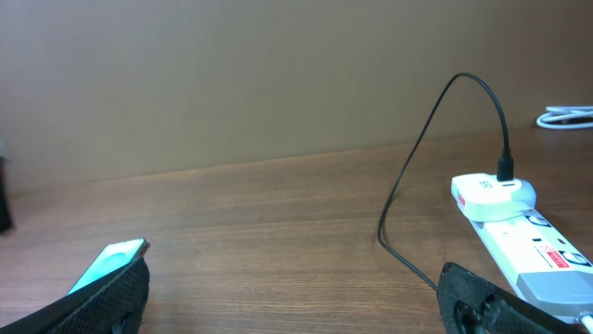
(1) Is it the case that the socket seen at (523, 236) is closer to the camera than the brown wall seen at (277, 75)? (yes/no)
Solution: Yes.
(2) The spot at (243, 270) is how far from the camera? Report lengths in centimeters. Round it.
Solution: Maybe 37 cm.
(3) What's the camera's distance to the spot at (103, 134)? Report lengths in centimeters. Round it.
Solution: About 69 cm from the camera.
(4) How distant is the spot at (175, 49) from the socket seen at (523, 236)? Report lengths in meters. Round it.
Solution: They're about 0.61 m apart.
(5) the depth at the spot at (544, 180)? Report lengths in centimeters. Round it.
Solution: That's 40 cm.
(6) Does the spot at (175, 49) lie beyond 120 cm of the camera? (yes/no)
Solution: No.
